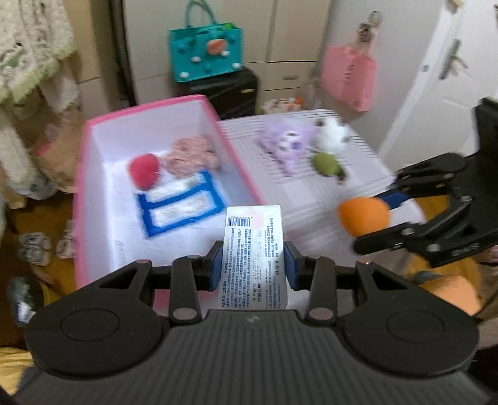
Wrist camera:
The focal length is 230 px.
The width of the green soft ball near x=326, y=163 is 5.7cm.
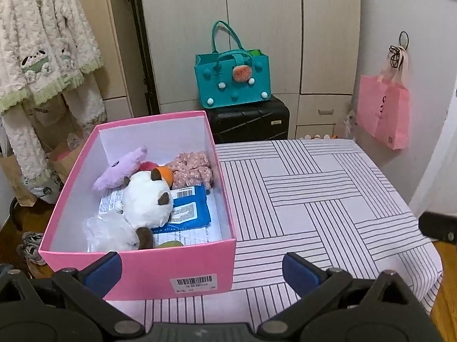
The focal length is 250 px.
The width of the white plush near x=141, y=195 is 7.1cm.
